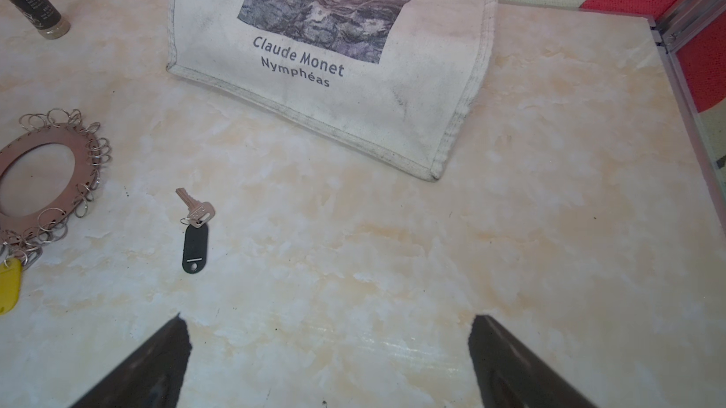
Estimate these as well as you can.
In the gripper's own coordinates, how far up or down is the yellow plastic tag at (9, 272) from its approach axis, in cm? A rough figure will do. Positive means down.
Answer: 13
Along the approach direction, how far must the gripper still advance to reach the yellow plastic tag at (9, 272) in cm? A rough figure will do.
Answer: 16
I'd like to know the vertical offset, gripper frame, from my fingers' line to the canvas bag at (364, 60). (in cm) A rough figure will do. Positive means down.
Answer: -4
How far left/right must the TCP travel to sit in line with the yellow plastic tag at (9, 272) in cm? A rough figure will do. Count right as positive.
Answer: -31
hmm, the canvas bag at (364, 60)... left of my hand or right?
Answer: right
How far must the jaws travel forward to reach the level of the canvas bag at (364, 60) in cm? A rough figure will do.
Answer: 24
